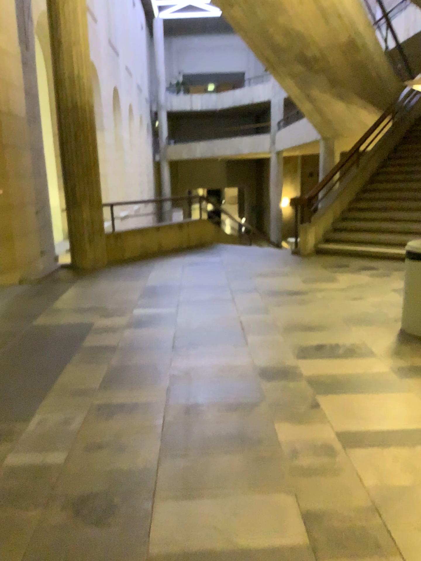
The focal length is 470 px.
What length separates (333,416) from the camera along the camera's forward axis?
2623 millimetres

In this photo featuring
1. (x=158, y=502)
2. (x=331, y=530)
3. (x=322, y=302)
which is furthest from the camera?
(x=322, y=302)

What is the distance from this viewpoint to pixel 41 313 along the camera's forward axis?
4738 mm

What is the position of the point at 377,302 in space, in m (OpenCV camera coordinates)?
(1.75, 0.29, 4.86)

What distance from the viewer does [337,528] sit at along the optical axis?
1.80 m

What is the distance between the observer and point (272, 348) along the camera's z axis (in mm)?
3684

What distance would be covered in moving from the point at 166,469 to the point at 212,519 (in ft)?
1.30

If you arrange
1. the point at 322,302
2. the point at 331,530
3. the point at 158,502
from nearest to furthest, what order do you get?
the point at 331,530 → the point at 158,502 → the point at 322,302

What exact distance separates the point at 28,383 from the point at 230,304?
229 centimetres

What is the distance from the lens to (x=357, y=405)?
108 inches

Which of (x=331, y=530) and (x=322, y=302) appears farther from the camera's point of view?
(x=322, y=302)

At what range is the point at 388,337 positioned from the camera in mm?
3842

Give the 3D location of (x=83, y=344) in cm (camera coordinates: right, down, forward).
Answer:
(-105, 58, 388)

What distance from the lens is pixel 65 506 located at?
6.42ft

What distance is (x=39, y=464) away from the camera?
225cm

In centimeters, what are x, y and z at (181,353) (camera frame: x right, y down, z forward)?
(-22, 61, 363)

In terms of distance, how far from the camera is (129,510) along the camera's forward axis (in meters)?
1.92

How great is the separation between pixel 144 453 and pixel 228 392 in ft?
2.58

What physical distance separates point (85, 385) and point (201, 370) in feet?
2.62

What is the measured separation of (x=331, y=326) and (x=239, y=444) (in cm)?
207

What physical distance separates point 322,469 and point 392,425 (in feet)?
1.93
